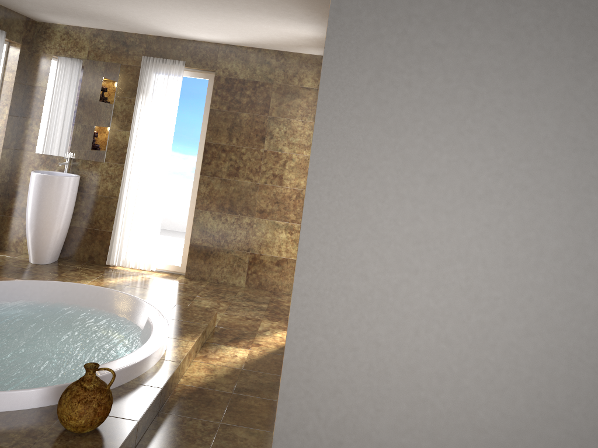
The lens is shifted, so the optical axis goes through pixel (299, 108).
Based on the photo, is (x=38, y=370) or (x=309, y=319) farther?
(x=38, y=370)

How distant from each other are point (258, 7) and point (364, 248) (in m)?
2.70

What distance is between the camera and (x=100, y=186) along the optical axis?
5.38 metres

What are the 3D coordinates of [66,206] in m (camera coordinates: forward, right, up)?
(5.08, -2.34, -0.99)

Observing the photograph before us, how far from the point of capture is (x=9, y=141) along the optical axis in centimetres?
537

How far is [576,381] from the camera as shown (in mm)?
1371

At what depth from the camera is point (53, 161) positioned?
544 centimetres

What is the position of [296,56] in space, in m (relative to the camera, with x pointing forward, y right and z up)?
(5.38, -0.03, 0.55)

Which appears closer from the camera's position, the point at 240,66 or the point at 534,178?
the point at 534,178

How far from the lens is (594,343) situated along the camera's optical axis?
54.2 inches

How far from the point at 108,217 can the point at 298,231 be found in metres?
2.02

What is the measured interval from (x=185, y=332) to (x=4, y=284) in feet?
4.80

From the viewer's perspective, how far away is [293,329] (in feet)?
4.69

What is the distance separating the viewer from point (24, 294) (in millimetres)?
3797

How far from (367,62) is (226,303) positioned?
378 cm

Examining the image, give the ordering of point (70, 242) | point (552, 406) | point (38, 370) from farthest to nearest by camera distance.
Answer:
point (70, 242) > point (38, 370) > point (552, 406)

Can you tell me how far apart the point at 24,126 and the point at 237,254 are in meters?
2.71

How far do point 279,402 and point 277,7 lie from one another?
2.81m

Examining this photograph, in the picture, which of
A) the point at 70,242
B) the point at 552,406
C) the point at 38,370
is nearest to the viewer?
the point at 552,406

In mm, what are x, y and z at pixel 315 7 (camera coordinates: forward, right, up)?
(3622, 119, 720)

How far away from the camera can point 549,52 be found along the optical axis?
4.77ft

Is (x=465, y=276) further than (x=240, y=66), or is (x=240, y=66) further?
(x=240, y=66)

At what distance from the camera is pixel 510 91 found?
145 cm
